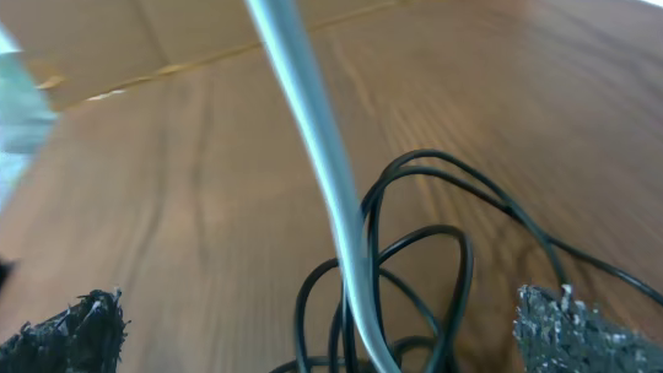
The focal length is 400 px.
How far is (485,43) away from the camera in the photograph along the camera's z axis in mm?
486

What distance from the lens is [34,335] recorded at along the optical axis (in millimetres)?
70

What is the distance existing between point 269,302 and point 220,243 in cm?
8.0

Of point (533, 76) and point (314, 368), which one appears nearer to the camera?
point (314, 368)

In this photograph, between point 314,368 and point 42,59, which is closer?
point 314,368

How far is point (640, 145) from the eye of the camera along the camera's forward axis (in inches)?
12.49

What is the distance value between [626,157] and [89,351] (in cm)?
36.2

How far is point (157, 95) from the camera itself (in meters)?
0.589

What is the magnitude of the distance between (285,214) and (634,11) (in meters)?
0.463

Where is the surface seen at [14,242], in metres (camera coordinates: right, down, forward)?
(-0.331, 0.058, 0.396)

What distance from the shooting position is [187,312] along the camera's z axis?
28.9 centimetres

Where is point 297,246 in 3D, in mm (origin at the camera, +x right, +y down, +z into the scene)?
(-27, 47, 314)

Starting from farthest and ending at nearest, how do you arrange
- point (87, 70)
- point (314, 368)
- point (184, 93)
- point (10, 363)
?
point (87, 70), point (184, 93), point (314, 368), point (10, 363)

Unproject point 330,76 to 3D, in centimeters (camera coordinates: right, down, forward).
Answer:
(-0.1, -14.1, 51.1)

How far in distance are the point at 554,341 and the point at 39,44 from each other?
731mm

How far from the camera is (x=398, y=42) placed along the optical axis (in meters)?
0.541

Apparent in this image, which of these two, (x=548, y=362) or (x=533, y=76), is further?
(x=533, y=76)

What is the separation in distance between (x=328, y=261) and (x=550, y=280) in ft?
0.473

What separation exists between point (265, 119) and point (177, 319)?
0.833ft

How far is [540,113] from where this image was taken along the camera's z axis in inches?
14.56

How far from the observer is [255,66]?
0.586m

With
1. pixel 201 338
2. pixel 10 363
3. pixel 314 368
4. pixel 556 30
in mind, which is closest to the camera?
pixel 10 363

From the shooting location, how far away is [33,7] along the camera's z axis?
541mm
